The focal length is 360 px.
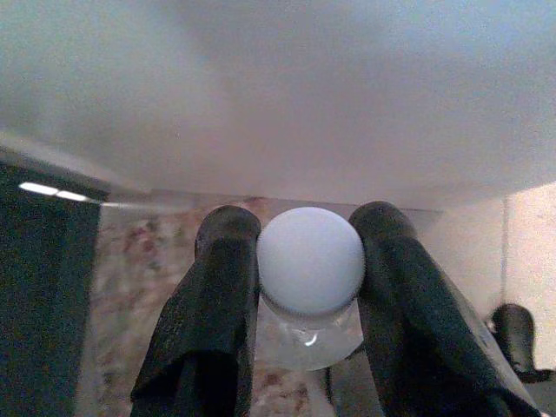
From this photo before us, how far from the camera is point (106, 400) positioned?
0.638m

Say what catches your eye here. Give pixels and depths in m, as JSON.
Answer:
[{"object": "pale round cap", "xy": [310, 260], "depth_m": 0.082}]

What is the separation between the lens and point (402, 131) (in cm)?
22.4

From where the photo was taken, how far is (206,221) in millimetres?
89

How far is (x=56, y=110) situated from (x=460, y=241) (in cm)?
62.3

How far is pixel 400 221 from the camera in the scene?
0.085 metres

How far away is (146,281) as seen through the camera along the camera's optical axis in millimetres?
653

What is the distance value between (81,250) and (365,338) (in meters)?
0.681

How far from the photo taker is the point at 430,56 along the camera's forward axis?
13.6cm

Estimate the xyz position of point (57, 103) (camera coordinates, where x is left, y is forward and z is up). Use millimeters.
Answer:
(144, 226, 67)

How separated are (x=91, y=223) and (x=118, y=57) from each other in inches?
22.79

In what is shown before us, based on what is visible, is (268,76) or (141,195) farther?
(141,195)

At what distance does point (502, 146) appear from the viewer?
0.771 feet

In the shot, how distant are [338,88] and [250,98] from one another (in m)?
0.050

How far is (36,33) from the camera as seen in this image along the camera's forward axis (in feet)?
0.472

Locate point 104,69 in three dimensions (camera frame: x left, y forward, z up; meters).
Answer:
(0.087, 0.173, 0.068)

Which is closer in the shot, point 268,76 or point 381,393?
point 381,393
